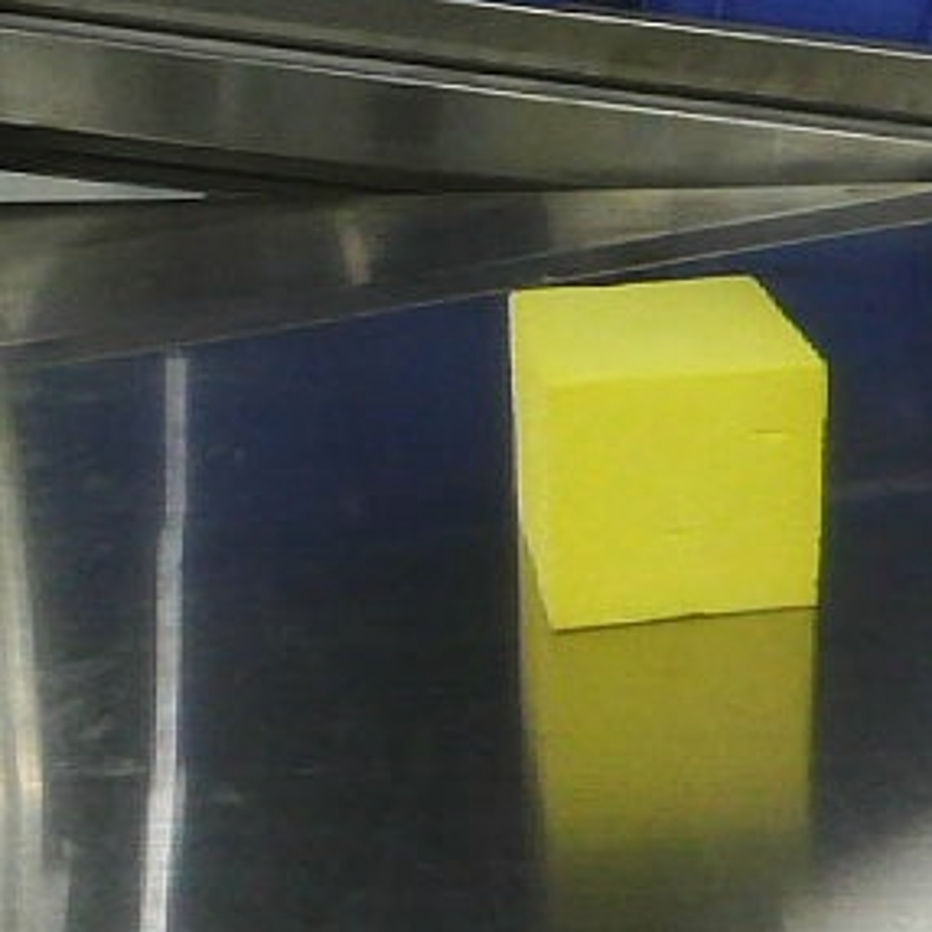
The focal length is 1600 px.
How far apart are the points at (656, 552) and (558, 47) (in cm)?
41.1
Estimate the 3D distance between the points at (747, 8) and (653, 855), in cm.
47.0
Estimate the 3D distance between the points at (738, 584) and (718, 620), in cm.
1.0
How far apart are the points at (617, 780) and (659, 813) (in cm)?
1.4
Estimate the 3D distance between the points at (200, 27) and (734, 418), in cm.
44.9
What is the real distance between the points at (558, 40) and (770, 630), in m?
0.41
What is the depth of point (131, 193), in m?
0.75
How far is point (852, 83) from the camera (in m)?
0.72
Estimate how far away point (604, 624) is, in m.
0.35
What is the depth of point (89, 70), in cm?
66.0
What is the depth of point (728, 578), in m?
0.35
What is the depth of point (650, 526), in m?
0.35
